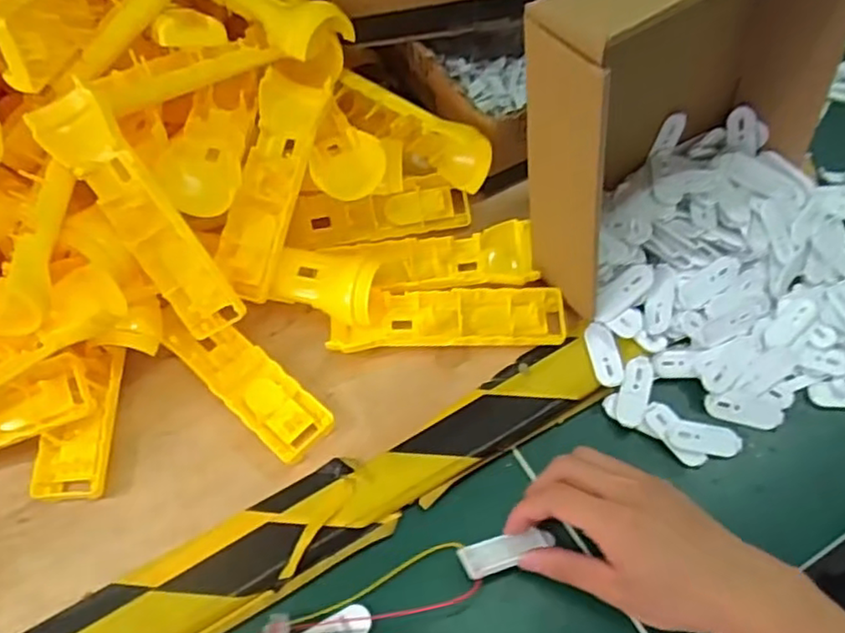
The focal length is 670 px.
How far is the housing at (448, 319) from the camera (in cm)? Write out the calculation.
Edge pixels: (331, 323), (565, 316)
Real span ≈ 16.2 cm
Apparent span = sqrt((565 - 331)^2 + (323 - 316)^2) = 234 px
Depth = focal length * real span / apparent span = 670 * 16.2 / 234 = 46.4 cm
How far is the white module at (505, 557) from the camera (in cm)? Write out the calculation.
Edge pixels: (462, 568), (554, 537)
Real span ≈ 5.9 cm
Apparent span = sqrt((554 - 462)^2 + (568 - 537)^2) = 97 px
Depth = focal length * real span / apparent span = 670 * 5.9 / 97 = 40.8 cm
